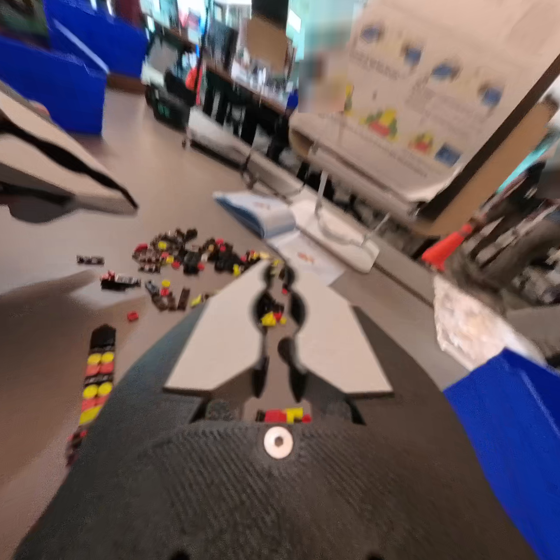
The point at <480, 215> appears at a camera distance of 303.4 centimetres.
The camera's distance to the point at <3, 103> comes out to 14.5 centimetres.
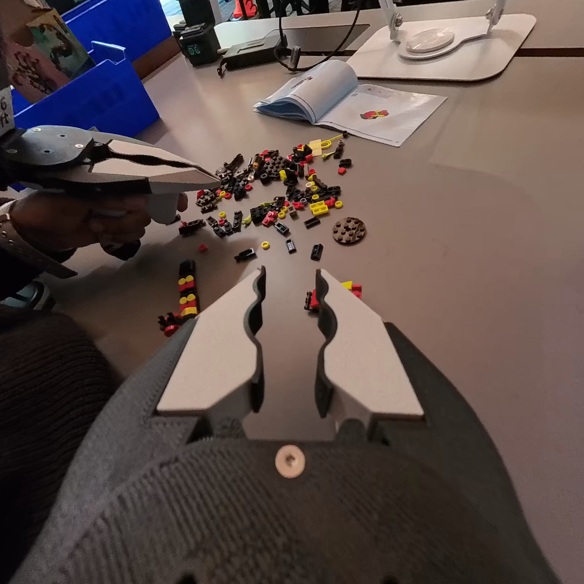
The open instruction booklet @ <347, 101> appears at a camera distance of 34.9 centimetres.
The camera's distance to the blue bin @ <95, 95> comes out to 41.1 centimetres.
